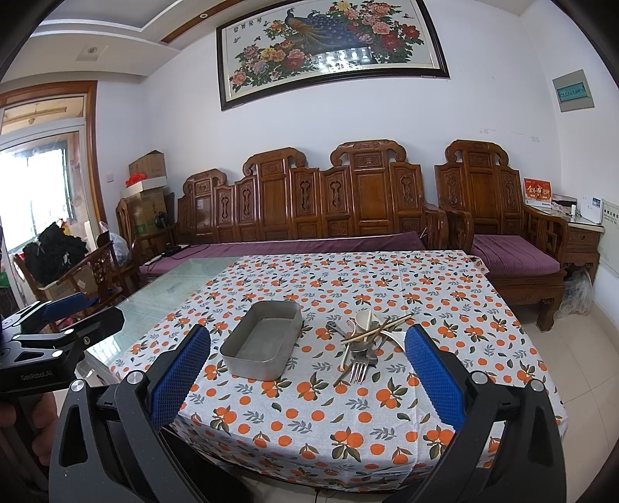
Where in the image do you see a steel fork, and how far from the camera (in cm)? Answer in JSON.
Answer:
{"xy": [359, 370], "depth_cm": 40.0}

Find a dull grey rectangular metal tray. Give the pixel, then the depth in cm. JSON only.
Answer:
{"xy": [263, 341], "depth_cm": 51.9}

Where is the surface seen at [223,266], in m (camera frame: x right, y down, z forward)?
(-0.382, 0.025, 1.033)

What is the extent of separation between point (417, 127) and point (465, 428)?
1761 mm

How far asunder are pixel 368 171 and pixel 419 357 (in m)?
1.60

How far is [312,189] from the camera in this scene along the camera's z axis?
1640 mm

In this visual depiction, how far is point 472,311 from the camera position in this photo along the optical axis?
48.7 centimetres

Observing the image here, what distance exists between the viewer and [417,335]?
0.10 m

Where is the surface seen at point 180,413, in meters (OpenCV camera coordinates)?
(-0.236, 0.283, 0.328)

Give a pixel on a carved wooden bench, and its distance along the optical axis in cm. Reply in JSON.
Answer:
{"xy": [310, 201], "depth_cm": 165.8}

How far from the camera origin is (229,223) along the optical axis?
189.1 centimetres

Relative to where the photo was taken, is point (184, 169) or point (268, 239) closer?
point (268, 239)

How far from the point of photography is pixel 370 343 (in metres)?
0.44

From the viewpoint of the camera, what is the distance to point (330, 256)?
0.97 m

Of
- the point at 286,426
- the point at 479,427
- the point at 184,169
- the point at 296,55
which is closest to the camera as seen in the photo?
the point at 479,427

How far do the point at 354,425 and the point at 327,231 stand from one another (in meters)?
1.42

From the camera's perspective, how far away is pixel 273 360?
391 mm

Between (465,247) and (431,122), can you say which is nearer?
(465,247)

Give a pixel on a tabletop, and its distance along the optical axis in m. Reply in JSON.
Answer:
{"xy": [387, 433], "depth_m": 0.266}

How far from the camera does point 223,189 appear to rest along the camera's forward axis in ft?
6.13

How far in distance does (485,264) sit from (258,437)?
1095mm

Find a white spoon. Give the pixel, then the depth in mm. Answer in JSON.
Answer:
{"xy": [364, 321], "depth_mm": 521}
